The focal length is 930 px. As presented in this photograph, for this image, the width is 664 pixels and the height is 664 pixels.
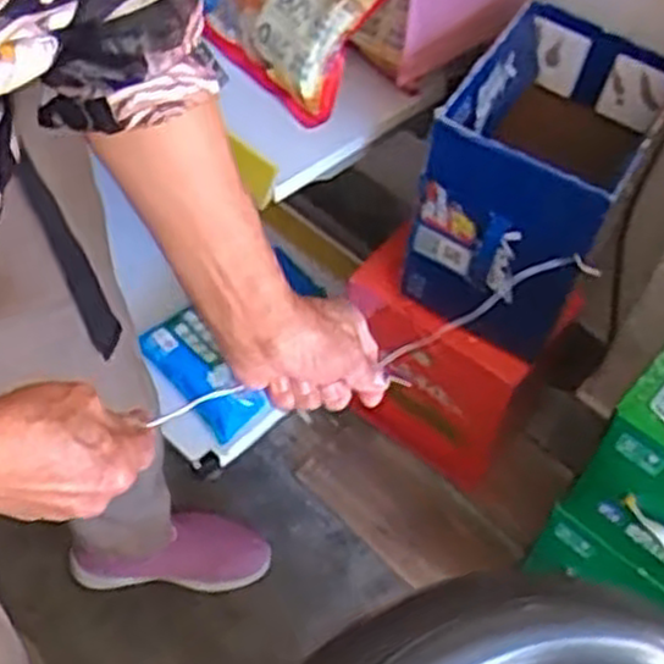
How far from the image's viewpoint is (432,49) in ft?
3.21

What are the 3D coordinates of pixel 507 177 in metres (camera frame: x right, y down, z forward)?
(0.160, -0.140, 0.853)

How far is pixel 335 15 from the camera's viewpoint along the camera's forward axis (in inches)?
36.49

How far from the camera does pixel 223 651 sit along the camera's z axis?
3.601 ft

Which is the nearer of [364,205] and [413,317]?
[413,317]

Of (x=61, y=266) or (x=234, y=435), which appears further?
(x=234, y=435)

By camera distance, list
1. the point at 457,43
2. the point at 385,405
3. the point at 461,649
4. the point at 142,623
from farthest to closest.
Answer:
the point at 385,405 > the point at 142,623 > the point at 457,43 > the point at 461,649

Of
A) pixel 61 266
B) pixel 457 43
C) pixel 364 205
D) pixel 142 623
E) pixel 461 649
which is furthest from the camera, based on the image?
pixel 364 205

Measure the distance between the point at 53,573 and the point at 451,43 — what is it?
2.560ft

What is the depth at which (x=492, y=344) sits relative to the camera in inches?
41.38

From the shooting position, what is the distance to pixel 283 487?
1.25 m

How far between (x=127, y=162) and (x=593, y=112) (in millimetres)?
657

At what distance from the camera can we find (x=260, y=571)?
115.6 centimetres

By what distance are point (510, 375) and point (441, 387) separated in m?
0.11

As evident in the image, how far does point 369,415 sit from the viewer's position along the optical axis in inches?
52.01

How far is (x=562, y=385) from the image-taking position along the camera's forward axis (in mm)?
1300

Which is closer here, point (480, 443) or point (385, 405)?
point (480, 443)

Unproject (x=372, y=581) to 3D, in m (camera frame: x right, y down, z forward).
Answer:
(0.052, 0.318, 1.164)

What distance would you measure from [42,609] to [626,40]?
92.3 cm

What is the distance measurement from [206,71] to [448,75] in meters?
0.60

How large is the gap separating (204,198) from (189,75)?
0.206 feet

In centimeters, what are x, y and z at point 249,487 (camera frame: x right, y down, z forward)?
(-11.3, 21.4, 126.3)

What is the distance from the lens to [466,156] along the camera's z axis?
861mm
